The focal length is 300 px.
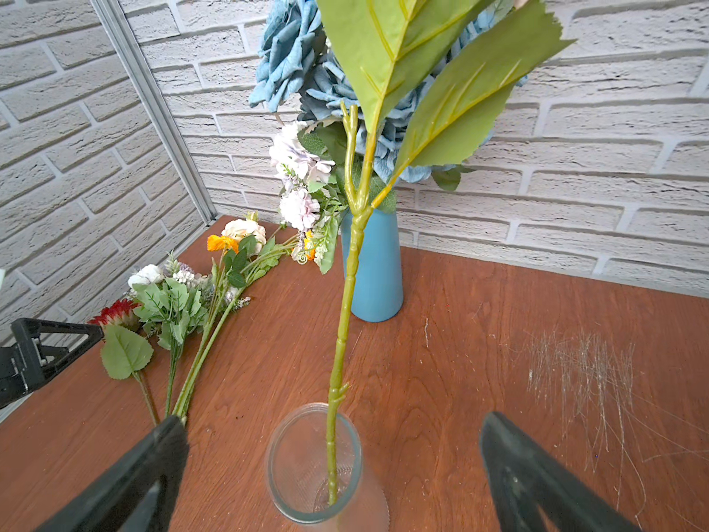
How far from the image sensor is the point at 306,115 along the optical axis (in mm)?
269

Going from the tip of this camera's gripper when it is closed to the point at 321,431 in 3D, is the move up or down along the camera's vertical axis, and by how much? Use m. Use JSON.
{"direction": "down", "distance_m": 0.069}

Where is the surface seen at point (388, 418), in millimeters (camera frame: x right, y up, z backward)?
(43, -190, -407)

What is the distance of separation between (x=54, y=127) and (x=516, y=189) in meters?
0.840

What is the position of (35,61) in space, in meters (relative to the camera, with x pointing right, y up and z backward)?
(-0.561, 0.337, -0.474)

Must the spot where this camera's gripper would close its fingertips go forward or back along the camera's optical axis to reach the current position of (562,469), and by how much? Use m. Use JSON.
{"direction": "back", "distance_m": 0.021}

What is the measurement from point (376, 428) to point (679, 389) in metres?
0.372

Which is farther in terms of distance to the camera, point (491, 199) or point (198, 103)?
point (198, 103)

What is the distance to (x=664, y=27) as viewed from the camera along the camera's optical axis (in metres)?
0.349

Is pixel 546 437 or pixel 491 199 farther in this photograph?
pixel 491 199

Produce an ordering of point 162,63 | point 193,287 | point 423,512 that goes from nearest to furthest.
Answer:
point 423,512 < point 193,287 < point 162,63

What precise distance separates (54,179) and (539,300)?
89.7 cm

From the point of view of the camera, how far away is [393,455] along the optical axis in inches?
14.87

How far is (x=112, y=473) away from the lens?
0.212ft

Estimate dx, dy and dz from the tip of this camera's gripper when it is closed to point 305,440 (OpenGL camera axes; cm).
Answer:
(-2.9, -7.4, -13.0)

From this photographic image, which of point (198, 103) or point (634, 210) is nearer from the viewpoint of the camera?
point (634, 210)

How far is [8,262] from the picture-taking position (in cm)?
48.6

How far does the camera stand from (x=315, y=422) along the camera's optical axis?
22.5 centimetres

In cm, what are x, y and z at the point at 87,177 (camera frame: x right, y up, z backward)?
(-55.7, 17.4, -57.6)

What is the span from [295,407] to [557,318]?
1.362 feet

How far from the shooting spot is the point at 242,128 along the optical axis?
0.642 meters

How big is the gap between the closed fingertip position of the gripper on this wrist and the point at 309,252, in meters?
0.265

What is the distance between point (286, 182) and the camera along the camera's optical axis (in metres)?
0.334

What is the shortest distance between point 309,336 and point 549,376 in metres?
0.349

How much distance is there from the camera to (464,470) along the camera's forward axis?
0.361 metres

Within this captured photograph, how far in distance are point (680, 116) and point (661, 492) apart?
0.398m

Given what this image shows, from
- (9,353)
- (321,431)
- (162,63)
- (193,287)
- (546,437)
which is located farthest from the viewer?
(162,63)
